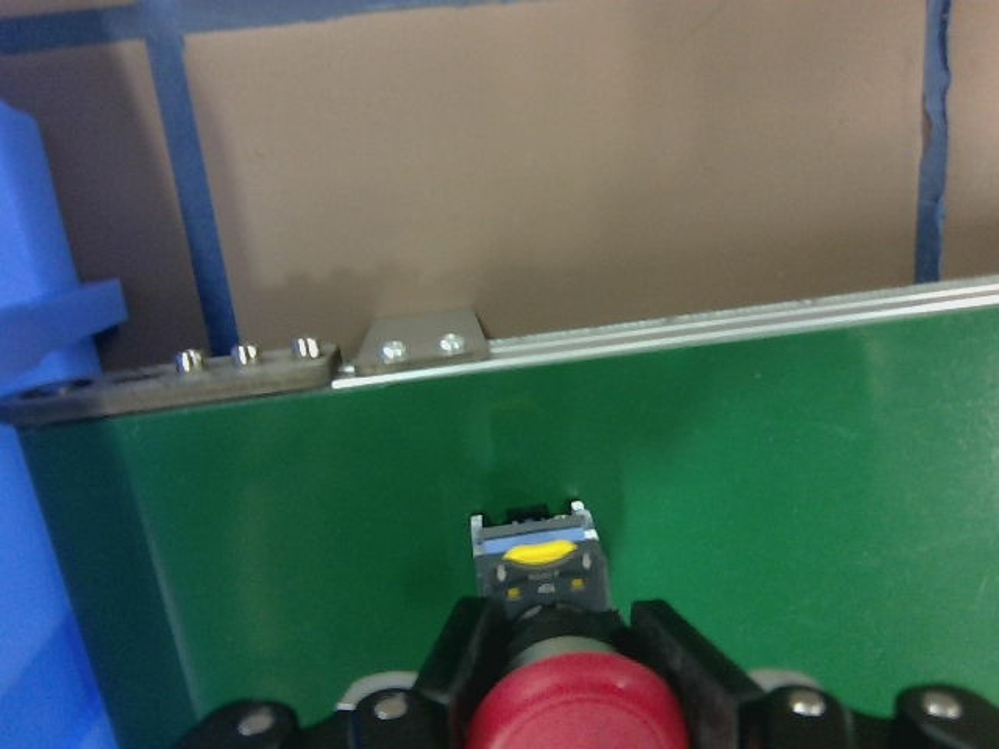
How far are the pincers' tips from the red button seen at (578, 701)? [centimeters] 5 centimeters
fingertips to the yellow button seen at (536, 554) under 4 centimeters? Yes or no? Yes
